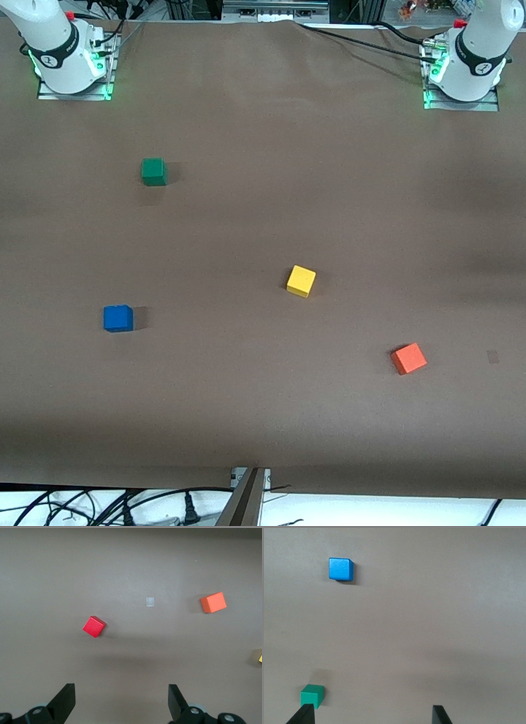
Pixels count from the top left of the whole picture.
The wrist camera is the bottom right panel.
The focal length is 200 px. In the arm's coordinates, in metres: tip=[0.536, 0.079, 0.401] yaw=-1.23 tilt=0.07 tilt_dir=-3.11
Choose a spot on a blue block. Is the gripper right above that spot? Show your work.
Blue block: pixel (341, 569)
Where the gripper would land: (386, 632)
Error right in the picture ≈ -0.106 m
Error up in the picture ≈ 0.164 m
Picture right, in the arm's axes = (cos(yaw), sin(yaw)) = (cos(-1.23), sin(-1.23)) = (0.334, -0.942)
Picture up, in the arm's axes = (-sin(yaw), cos(yaw)) = (0.942, 0.334)
Move = error right · picture right + error up · picture up = -0.106 · (0.334, -0.942) + 0.164 · (0.942, 0.334) = (0.119, 0.155) m
New position = tip + move = (0.536, 0.079) + (0.119, 0.155) = (0.655, 0.234) m
Distance to move = √(0.119² + 0.155²) = 0.195 m
Lined up (within 0.02 m)? 0.195 ≥ 0.02, so no
